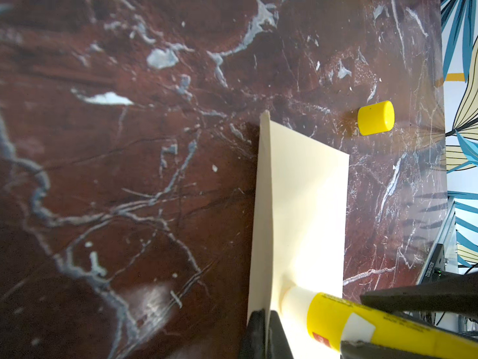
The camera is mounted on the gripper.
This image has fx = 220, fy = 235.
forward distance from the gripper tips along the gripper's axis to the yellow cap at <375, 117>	0.145 meters
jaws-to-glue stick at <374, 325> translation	right by 0.050 meters / down by 0.006 meters / forward by 0.001 meters
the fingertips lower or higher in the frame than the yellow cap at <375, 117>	lower
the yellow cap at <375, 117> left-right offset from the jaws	right by 0.103 meters
